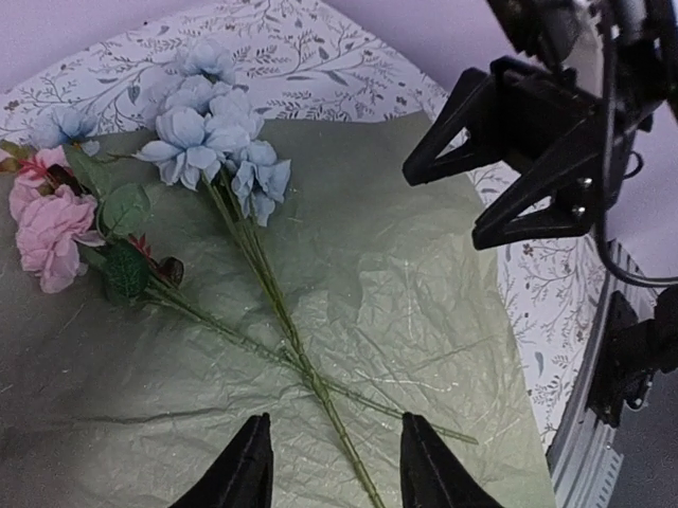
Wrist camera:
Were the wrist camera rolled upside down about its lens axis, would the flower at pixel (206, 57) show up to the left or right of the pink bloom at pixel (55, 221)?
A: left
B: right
A
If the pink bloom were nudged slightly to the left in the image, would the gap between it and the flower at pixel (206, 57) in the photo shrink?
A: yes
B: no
B
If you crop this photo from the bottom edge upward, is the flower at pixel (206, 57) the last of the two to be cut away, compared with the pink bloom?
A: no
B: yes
B
